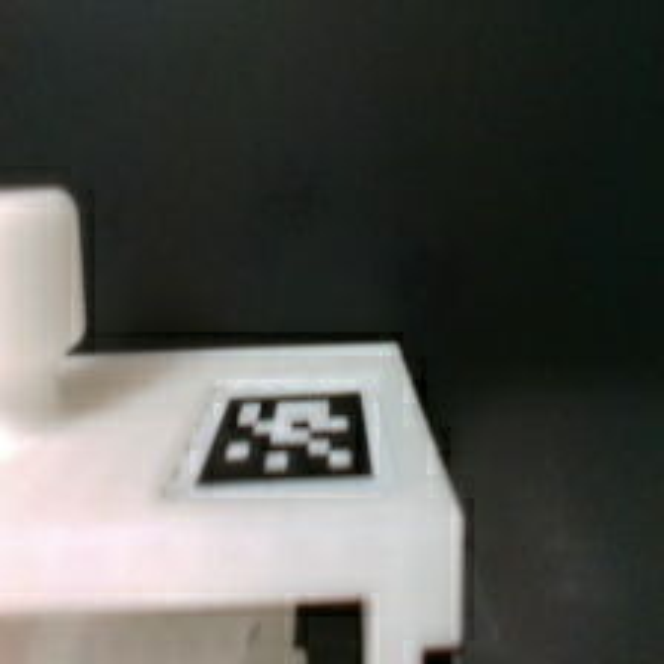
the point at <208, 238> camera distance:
0.088 meters
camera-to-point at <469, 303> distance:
0.089 meters
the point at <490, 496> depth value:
0.094 meters
